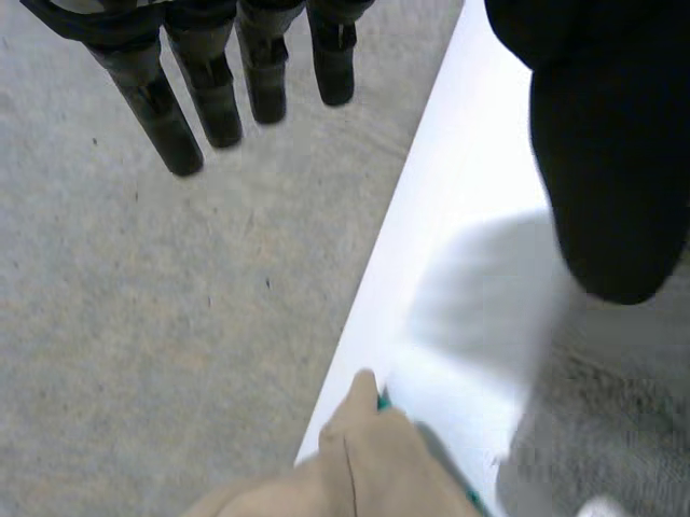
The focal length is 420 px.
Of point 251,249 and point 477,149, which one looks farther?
point 251,249

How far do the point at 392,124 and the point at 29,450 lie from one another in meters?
0.519

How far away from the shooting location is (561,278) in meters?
0.183

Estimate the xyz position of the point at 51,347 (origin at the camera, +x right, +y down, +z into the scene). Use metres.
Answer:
(-0.293, 0.085, 0.416)

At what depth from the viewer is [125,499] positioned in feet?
1.415

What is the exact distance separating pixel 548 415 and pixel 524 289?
0.063 m

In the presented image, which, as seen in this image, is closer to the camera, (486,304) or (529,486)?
(529,486)

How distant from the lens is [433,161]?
1.340 ft

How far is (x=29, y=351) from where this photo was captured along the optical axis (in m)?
0.412

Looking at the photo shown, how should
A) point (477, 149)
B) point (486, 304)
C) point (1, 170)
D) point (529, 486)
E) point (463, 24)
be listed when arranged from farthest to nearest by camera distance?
point (463, 24) > point (1, 170) > point (477, 149) > point (486, 304) > point (529, 486)

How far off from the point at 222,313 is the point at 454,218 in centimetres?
27.4

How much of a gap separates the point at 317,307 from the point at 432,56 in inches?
13.58

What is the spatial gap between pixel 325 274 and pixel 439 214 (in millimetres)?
184

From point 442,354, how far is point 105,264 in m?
0.356

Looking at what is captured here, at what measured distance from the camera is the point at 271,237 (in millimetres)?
474

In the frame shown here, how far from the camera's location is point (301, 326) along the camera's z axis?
0.481 m

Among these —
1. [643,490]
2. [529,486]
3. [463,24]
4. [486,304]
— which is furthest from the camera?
[463,24]

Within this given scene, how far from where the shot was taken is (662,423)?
12.5cm

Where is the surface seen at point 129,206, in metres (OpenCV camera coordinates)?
(-0.225, -0.058, 0.437)

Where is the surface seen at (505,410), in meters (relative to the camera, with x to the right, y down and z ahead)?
(0.069, 0.065, 0.184)

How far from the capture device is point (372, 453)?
0.605 ft

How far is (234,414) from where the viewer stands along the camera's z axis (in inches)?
18.12

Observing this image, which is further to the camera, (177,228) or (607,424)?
(177,228)
